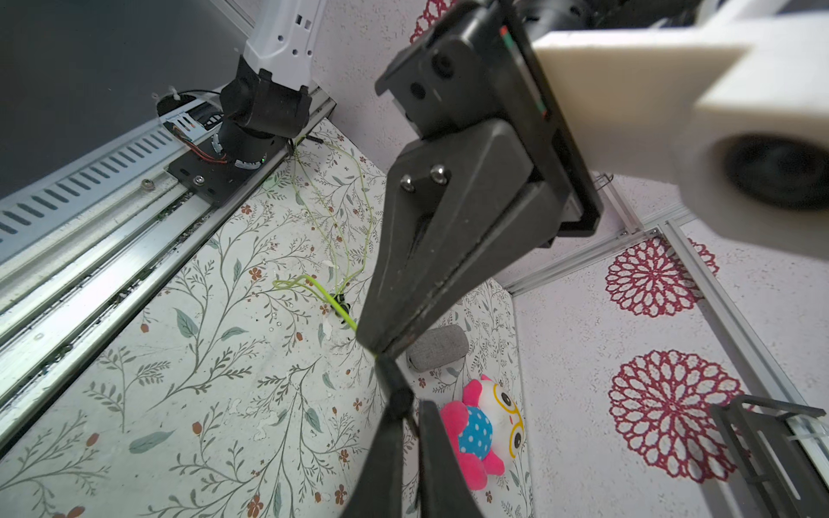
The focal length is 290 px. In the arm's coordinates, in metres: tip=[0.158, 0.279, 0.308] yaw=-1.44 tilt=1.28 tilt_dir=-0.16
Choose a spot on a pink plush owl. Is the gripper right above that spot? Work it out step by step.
Pink plush owl: pixel (482, 421)
Where the gripper would land: (187, 477)
Gap right in the image ≈ 0.368 m
Gap up in the image ≈ 0.087 m
Image right, in the arm's axes = (cos(yaw), sin(yaw)) = (cos(-1.44), sin(-1.44)) = (0.130, -0.991)
Image up, in the arm's axes = (-sin(yaw), cos(yaw)) = (0.991, 0.130)
Move = gap right × image right + gap up × image up = 0.368 × (0.130, -0.991) + 0.087 × (0.991, 0.130) = (0.134, -0.353) m
New position = tip + move = (0.158, 0.279) + (0.134, -0.353) = (0.292, -0.074) m
Distance to move = √(0.134² + (-0.353)²) = 0.378 m
Lined up (within 0.02 m)? 0.378 ≥ 0.02, so no
